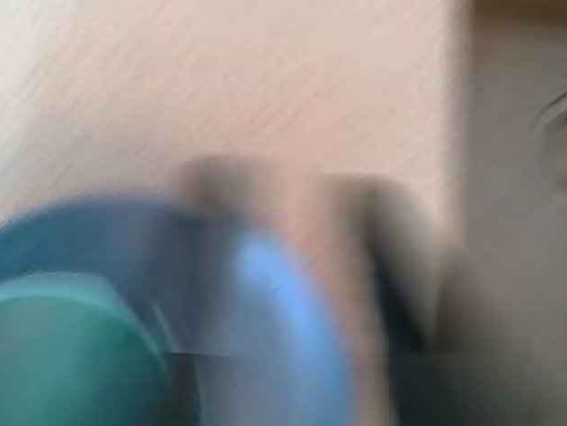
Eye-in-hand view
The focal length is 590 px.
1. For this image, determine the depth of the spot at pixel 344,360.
30.6 cm
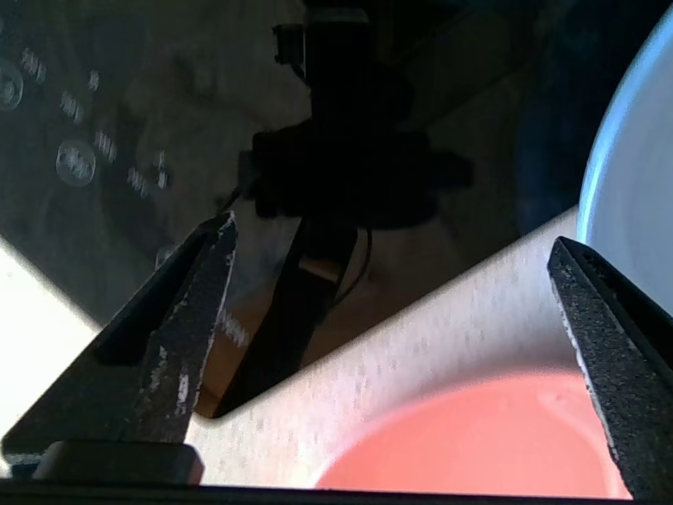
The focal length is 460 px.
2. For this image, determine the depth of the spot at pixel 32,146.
15.6 cm
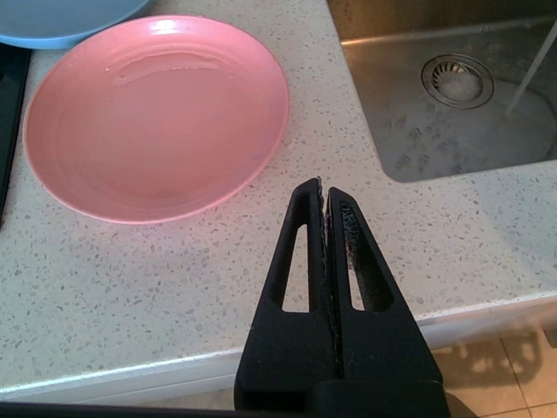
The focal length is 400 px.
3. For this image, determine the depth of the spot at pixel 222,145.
31.9 cm
